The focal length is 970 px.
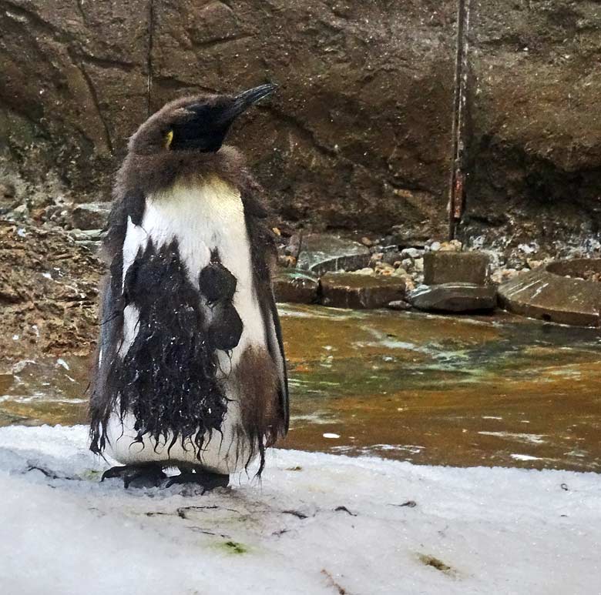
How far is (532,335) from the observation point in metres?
4.89

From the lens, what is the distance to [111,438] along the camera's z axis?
191cm

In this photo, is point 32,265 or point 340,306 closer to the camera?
point 32,265

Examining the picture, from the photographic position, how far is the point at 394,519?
6.13 feet

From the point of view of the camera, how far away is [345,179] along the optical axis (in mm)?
7184

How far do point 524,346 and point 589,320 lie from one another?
69cm

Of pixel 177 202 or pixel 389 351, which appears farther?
pixel 389 351

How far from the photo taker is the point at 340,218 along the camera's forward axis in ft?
23.6

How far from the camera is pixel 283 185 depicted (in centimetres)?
718

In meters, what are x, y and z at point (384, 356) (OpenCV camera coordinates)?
(0.37, 0.27, 4.33)

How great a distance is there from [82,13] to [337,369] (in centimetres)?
430

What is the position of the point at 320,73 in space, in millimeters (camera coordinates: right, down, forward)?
(142, -1625, 7004)

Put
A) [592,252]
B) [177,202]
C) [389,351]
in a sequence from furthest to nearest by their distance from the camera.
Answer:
[592,252]
[389,351]
[177,202]

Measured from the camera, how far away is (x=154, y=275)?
182 centimetres

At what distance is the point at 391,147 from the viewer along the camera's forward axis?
7.11 metres

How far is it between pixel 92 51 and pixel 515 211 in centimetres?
335

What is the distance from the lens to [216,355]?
6.06 feet

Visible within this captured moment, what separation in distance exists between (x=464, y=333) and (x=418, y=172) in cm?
245

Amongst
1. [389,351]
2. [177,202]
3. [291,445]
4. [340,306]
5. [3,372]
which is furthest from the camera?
[340,306]

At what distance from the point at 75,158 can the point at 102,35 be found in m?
0.94

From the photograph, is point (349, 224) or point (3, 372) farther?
point (349, 224)

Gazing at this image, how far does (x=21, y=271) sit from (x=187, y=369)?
2.39 meters

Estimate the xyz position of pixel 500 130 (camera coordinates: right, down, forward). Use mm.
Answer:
(1449, -1212, 7004)
